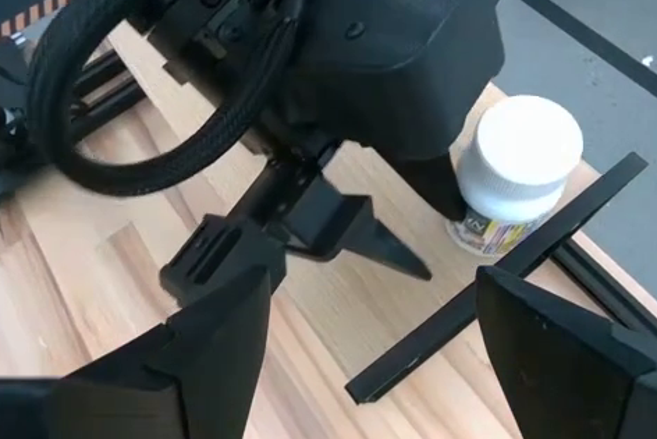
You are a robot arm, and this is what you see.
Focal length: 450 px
[request] What would it take, sideways and vertically, for the arm to point at the white-capped bottle at pixel <521, 173>, in inches?
[reply] 2.7 right and 0.0 up
[request] How far is it, along the gripper's heading, from the fingertips to the white-capped bottle at pixel <521, 173>, in inches? Digits only.
[reply] 3.4
